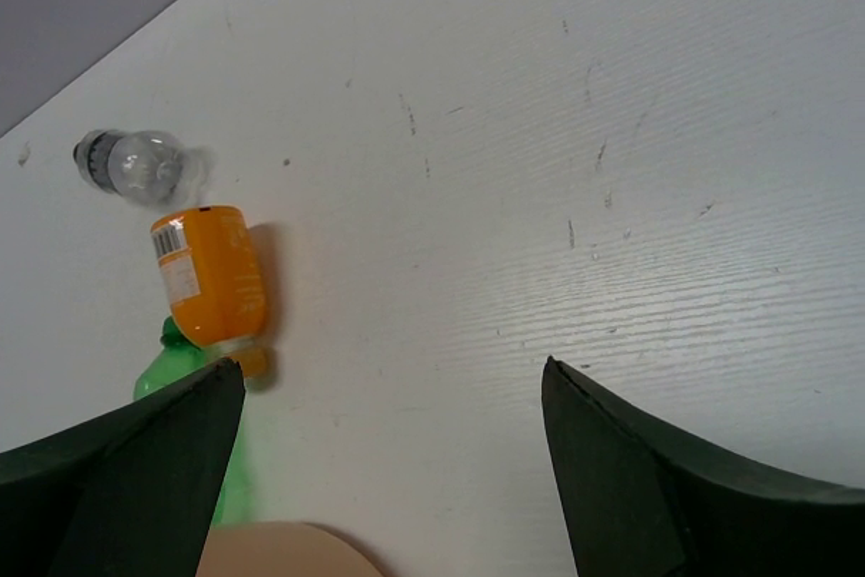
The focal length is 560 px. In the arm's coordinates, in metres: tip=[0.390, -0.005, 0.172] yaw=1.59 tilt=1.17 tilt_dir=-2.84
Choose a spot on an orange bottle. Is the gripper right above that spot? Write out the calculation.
Orange bottle: pixel (208, 281)
Spot straight below the gripper: (576, 395)
Gap right in the picture ≈ -0.221 m
Gap up in the picture ≈ 0.075 m
Picture right, in the arm's axes = (cos(yaw), sin(yaw)) = (cos(1.59), sin(1.59)) = (-0.019, 1.000)
Picture up, in the arm's axes = (-sin(yaw), cos(yaw)) = (-1.000, -0.019)
Move = gap right × picture right + gap up × picture up = -0.221 × (-0.019, 1.000) + 0.075 × (-1.000, -0.019) = (-0.071, -0.222) m
Target = tip + move = (0.390, -0.005) + (-0.071, -0.222) = (0.319, -0.227) m
Length of the move = √((-0.071)² + (-0.222)²) = 0.233 m
Lined up (within 0.02 m)? 0.233 ≥ 0.02, so no
